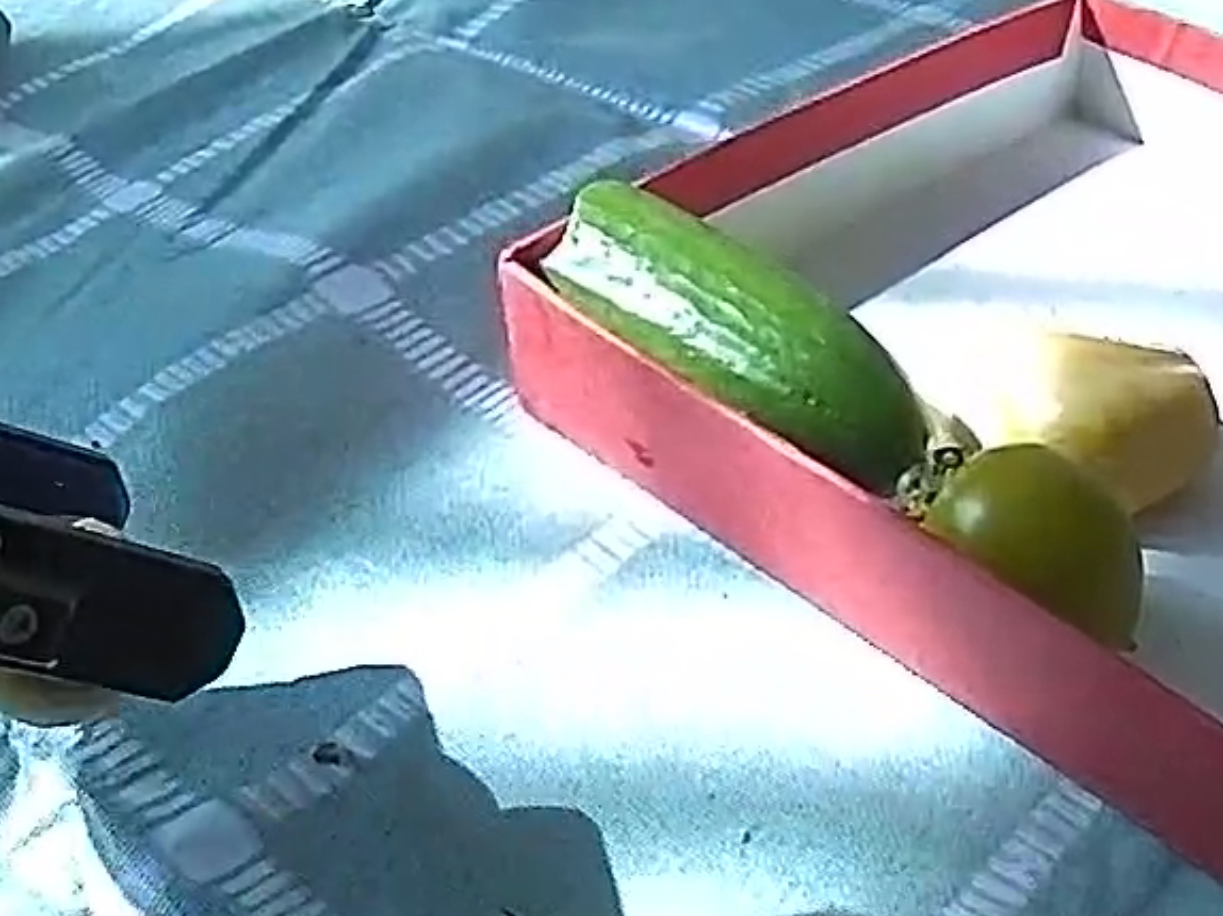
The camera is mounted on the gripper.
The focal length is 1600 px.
nearest pick (the small cucumber near (665, 282), the green tomato near (1034, 514)) - The green tomato.
the green tomato near (1034, 514) span - 3 centimeters.
